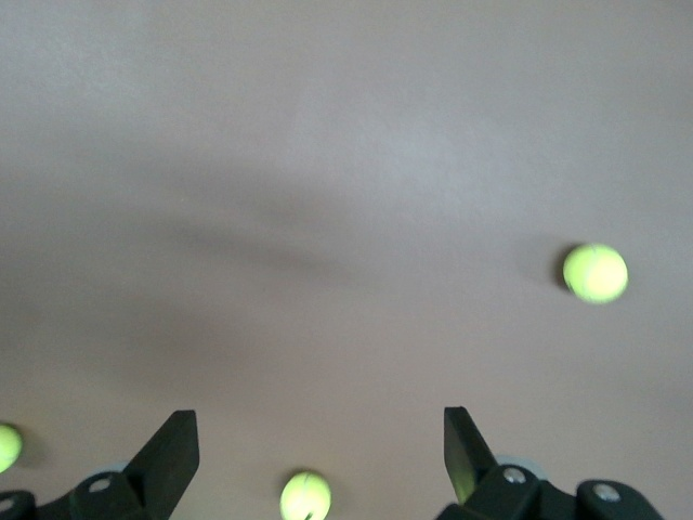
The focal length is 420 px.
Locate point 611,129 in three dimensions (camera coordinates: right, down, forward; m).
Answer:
(0.308, -0.155, 0.488)

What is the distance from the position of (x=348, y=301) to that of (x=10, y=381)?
19.30 inches

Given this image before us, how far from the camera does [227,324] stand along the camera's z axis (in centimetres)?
55.5

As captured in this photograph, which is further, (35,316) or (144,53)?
(35,316)

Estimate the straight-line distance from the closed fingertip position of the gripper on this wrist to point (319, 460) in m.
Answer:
0.489

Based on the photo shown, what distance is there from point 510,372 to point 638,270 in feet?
0.674

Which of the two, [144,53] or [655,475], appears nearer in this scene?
[144,53]

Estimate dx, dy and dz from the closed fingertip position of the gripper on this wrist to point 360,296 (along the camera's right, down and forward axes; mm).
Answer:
(25, -15, 378)

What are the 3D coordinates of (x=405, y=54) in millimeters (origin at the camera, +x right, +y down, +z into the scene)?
(64, -237, 477)

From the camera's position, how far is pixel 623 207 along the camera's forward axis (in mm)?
508

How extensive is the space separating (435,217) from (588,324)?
0.248 metres

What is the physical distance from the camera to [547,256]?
1.717ft

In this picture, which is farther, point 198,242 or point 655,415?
point 655,415

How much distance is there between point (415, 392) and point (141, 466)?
0.494 metres

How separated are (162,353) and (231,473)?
205 millimetres

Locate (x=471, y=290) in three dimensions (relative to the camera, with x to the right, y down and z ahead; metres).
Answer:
(0.157, 0.037, 0.536)

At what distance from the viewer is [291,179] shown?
20.14 inches

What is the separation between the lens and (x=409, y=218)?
518 millimetres

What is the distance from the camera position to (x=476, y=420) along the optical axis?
22.71 inches

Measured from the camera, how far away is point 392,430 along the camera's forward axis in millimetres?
583

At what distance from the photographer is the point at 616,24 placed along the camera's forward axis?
1.521 ft

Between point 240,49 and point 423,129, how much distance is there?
0.231 m

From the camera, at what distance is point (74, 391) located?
1.915 feet

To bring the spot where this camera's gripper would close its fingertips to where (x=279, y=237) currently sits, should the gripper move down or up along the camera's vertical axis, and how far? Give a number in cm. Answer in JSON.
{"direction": "up", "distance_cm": 9.0}

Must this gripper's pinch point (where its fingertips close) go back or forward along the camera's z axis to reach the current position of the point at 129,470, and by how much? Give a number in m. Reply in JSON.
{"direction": "back", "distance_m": 0.047}
